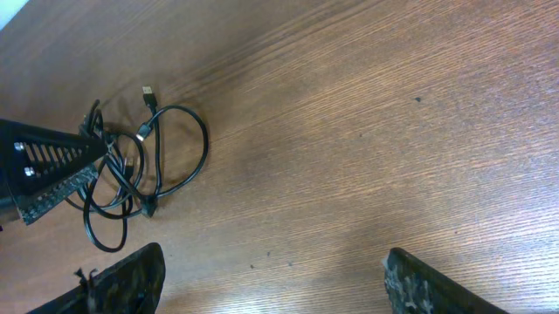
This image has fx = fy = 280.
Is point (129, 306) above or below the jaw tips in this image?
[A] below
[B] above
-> A
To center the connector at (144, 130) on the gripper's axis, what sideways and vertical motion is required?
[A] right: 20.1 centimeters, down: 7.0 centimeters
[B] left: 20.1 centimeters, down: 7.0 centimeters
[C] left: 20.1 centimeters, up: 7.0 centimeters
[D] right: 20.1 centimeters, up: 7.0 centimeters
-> B
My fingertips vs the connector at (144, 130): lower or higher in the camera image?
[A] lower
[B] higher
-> A
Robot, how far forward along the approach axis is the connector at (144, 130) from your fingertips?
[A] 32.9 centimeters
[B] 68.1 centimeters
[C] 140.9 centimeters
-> A
